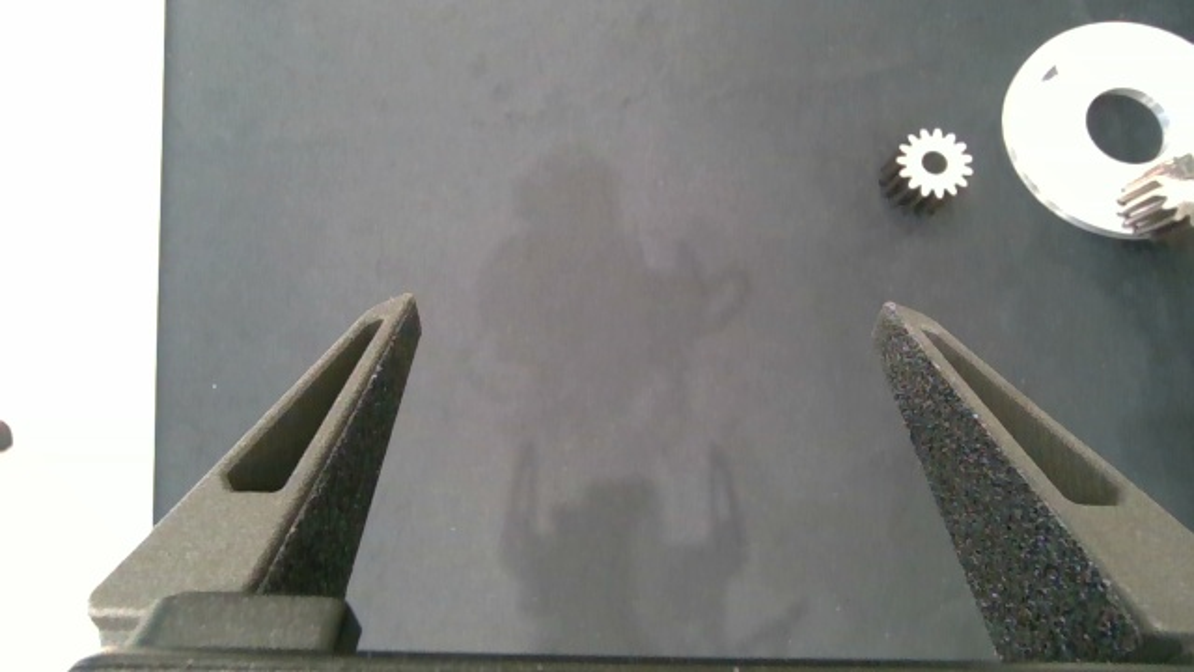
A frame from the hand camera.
How far should the jaws open to grab the gear seen at <926, 170>?
Answer:
about 4.0 cm
How far is the gear seen at <926, 170> from me, looking through this camera?
Answer:
about 34.8 cm
